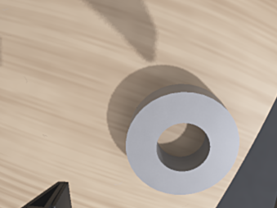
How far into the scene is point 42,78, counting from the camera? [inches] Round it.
About 7 inches from the camera.
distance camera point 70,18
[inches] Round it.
Its depth is about 6 inches.
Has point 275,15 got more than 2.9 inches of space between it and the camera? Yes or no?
Yes.
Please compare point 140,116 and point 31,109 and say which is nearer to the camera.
Going with point 140,116.
